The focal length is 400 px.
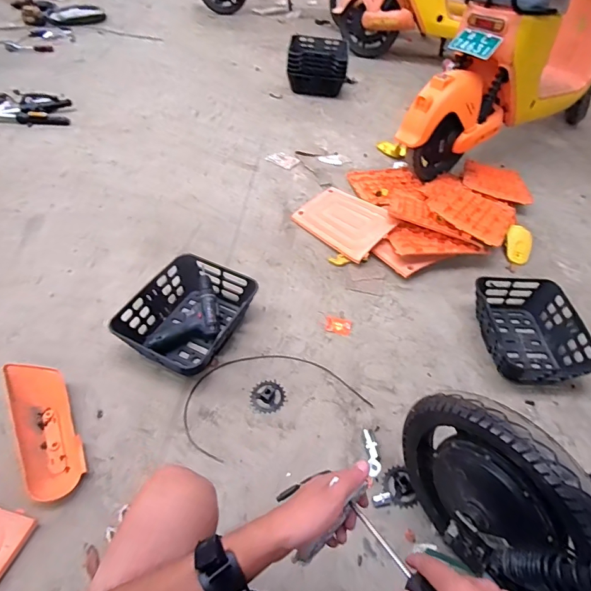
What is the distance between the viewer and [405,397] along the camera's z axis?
1037 mm

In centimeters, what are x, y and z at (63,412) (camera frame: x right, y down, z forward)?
(-53.5, 26.9, 96.1)

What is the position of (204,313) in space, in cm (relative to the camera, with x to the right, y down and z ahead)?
(-24.0, 4.8, 108.7)

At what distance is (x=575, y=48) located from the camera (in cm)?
172.9

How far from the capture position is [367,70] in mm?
2449

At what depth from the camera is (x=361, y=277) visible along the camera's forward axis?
4.280 ft

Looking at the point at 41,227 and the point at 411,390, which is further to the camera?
the point at 41,227

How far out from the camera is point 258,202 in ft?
5.034

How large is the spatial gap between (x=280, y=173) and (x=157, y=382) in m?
1.007

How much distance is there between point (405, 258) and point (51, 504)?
3.617 ft

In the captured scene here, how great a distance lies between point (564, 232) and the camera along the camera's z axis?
156.0 cm

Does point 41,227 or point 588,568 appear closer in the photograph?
point 588,568

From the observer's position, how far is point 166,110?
196.8 cm

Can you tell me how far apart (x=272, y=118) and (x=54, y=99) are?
3.280 ft

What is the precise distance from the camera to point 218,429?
0.957m

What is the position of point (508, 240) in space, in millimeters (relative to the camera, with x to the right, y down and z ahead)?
(784, -203, 1458)

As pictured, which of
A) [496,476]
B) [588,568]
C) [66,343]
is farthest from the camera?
[66,343]

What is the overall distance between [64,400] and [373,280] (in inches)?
35.89

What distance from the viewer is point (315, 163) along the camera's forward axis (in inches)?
67.91

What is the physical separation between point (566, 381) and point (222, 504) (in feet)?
3.132

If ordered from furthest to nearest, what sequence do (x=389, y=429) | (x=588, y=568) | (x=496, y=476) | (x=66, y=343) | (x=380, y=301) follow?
1. (x=380, y=301)
2. (x=66, y=343)
3. (x=389, y=429)
4. (x=496, y=476)
5. (x=588, y=568)

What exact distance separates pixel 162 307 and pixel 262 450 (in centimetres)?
48.5
